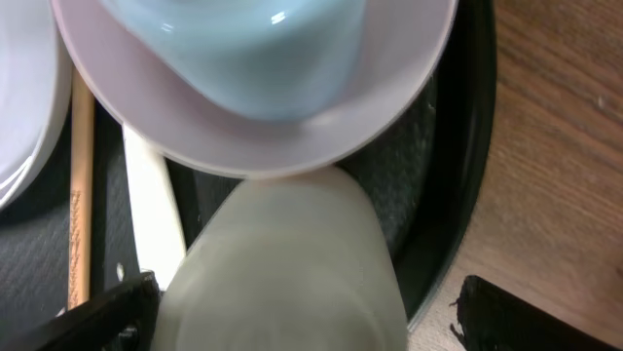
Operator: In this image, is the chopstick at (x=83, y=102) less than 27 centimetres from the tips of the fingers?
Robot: Yep
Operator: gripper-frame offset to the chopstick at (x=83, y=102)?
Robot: Left by 10.0 centimetres, up by 4.2 centimetres, forward by 6.7 centimetres
